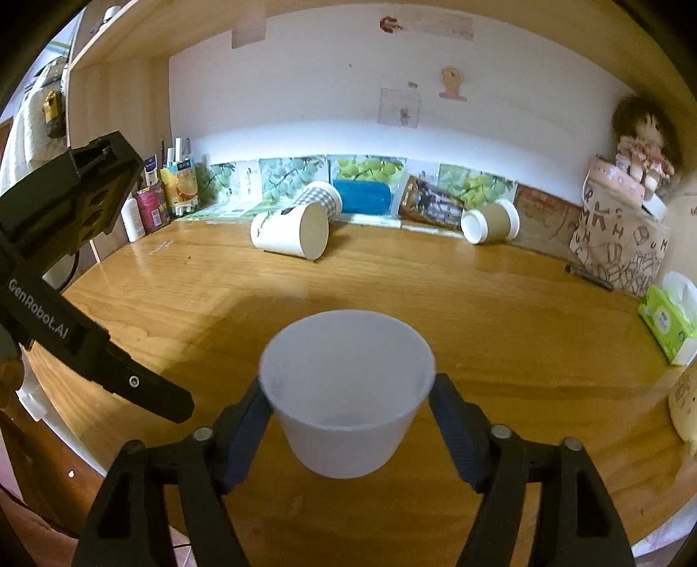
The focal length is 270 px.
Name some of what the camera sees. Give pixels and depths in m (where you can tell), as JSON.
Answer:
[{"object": "brown lidded cup", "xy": [491, 224], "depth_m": 0.360}, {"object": "green tissue pack", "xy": [666, 323]}, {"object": "white translucent plastic cup", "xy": [346, 392], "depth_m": 0.123}, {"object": "wooden table", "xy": [500, 314], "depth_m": 0.260}]

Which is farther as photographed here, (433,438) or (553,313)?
(553,313)

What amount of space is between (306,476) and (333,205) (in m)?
0.361

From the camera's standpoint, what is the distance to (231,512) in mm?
114

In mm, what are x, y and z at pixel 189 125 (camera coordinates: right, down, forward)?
(-387, -429, 439)

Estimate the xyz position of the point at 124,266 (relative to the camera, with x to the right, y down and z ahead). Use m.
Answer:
(-0.396, -0.070, 0.339)

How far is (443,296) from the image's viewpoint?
0.925ft

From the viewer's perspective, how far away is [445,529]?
0.110 metres

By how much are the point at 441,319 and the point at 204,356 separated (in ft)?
0.731

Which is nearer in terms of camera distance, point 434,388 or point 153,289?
point 434,388

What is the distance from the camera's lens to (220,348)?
0.217 meters

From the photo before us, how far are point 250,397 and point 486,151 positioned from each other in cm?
51.0

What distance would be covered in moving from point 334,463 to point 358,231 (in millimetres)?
354

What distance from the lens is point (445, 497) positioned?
0.126 m

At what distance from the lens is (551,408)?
0.550ft

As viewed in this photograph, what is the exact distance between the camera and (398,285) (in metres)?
0.295

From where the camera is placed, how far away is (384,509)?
0.405ft
